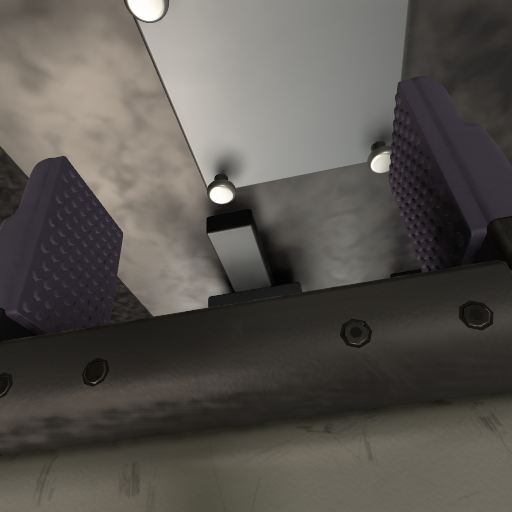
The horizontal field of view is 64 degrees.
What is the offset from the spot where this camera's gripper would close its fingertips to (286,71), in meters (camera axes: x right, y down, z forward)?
(0.028, -0.107, 0.170)

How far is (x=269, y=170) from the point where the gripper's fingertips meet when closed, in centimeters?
25.2

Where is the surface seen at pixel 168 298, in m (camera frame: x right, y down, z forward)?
(-0.122, 0.059, 0.570)

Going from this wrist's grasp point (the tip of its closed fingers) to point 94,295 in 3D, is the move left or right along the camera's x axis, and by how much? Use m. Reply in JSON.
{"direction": "left", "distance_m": 0.042}

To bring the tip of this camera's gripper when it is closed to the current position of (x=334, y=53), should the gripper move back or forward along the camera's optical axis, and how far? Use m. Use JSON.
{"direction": "forward", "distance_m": 0.161}

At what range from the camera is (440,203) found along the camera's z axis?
9.1 centimetres

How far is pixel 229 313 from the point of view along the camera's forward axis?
0.069 meters

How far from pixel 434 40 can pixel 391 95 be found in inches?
1.79

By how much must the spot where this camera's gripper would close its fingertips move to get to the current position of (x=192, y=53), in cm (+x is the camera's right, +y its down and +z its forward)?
(-3.8, -11.3, 15.4)

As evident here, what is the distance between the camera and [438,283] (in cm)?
6.5

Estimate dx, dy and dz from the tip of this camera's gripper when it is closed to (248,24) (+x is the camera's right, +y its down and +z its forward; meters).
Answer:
(0.001, -0.126, 0.141)

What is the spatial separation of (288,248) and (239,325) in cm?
42.9

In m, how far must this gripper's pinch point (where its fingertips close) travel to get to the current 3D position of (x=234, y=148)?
0.233

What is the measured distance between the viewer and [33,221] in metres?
0.104

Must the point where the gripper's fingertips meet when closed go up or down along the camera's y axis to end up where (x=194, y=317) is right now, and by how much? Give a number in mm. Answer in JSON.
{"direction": "down", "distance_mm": 38}

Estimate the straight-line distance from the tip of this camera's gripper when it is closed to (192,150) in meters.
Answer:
0.236

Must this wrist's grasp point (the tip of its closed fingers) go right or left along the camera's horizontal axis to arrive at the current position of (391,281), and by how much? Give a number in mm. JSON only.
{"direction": "right", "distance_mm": 28}

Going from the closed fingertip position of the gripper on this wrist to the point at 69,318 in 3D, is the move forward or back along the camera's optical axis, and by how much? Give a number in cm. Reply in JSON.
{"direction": "back", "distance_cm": 2.2}

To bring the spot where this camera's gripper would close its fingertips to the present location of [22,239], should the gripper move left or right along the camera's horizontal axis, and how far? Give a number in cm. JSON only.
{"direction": "left", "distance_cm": 5.2}

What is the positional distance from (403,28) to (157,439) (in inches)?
12.08
